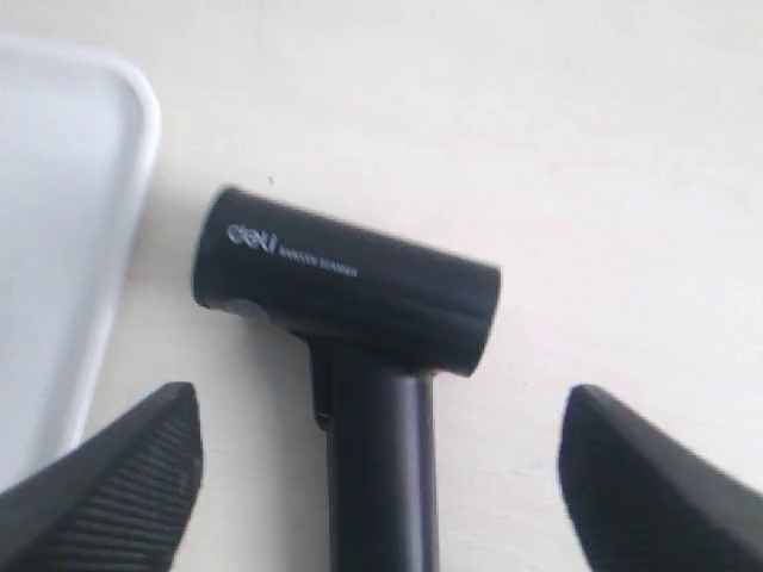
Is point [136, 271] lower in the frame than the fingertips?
No.

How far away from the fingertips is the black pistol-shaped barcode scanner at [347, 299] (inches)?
About 2.5 inches.

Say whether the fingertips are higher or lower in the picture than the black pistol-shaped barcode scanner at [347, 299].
Lower.

